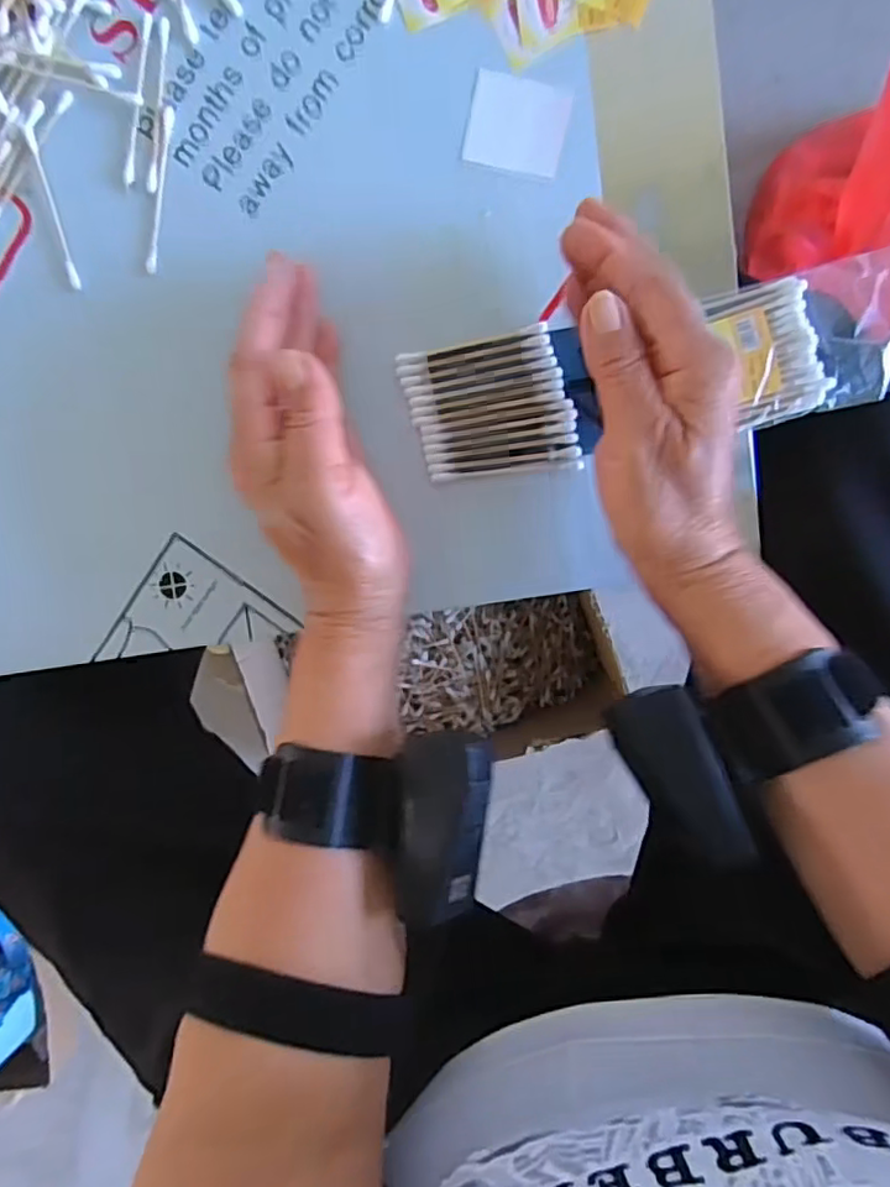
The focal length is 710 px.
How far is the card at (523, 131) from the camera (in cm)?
32.2
